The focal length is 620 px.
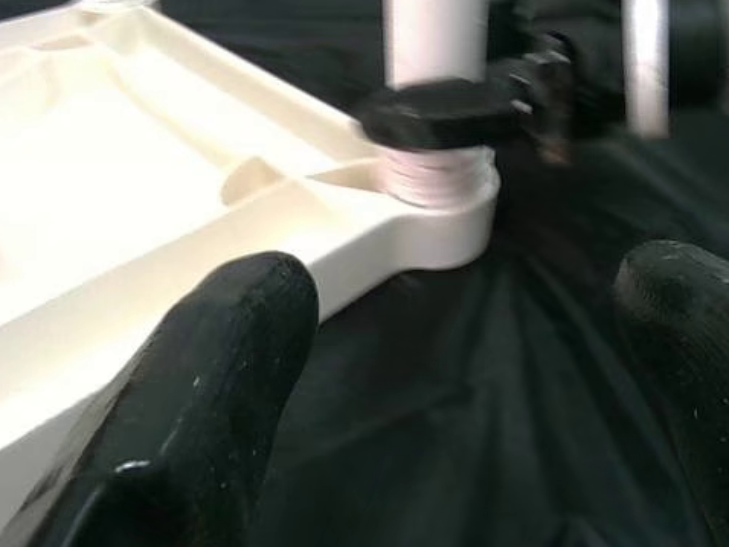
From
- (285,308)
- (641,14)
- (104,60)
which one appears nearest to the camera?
(285,308)

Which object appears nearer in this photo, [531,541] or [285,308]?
[285,308]

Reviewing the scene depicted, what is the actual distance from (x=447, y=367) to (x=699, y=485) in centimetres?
14.5

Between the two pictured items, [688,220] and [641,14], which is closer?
[641,14]

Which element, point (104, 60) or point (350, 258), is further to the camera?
point (104, 60)

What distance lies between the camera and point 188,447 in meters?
0.06

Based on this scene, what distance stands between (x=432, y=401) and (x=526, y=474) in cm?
3.9

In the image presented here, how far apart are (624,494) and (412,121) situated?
131mm

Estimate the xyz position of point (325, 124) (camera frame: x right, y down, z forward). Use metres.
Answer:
(-0.017, -0.066, 0.270)

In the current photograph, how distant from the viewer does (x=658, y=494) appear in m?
0.18

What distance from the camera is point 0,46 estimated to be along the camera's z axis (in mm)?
382

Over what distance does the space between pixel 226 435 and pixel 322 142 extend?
22.4 centimetres

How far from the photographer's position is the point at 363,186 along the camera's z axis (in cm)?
24.6

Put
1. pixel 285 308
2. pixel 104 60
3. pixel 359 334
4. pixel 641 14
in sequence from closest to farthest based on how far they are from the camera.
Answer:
pixel 285 308 < pixel 641 14 < pixel 359 334 < pixel 104 60

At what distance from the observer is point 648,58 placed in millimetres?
171

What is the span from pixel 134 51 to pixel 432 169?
0.26 m

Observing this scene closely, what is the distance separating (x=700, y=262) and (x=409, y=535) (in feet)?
0.43

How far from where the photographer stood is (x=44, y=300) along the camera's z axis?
0.20 metres

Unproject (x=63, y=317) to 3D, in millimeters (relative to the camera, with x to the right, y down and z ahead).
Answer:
(-95, 14, 204)

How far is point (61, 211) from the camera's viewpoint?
0.920 feet

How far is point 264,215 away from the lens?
0.777ft

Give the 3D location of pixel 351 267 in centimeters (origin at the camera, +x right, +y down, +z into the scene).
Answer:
(-0.4, -0.2, 23.0)

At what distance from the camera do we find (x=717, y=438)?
0.07 metres
